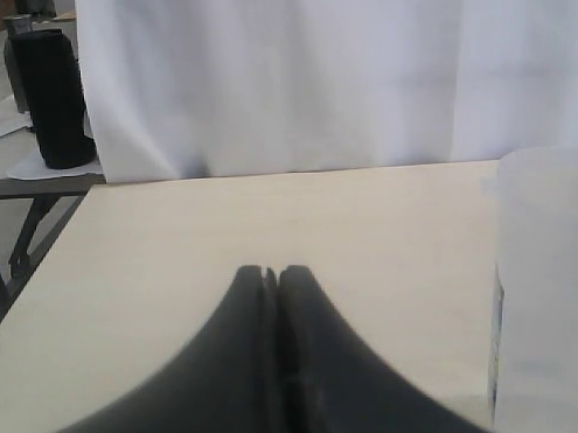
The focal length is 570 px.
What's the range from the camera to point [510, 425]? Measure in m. 0.337 m
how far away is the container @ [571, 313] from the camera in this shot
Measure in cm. 27.8 cm
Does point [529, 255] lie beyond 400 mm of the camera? No
